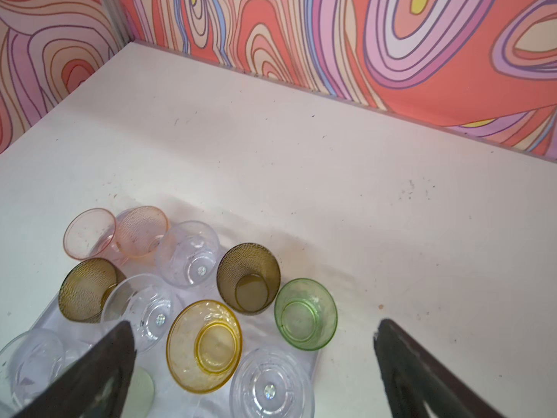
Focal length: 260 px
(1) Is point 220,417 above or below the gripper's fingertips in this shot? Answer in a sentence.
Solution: Point 220,417 appears below the gripper's fingertips in the shot.
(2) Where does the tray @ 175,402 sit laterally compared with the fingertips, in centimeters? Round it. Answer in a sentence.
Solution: Lining my fingers up with the tray @ 175,402 takes a sideways move of 9 centimeters left.
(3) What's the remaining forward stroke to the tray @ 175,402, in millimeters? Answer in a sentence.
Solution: In the gripper's forward direction, the gap from the tips to the tray @ 175,402 measures 116 millimeters.
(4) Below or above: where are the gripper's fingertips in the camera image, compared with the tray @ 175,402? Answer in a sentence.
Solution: The gripper's fingertips appear above the tray @ 175,402 in the camera image.
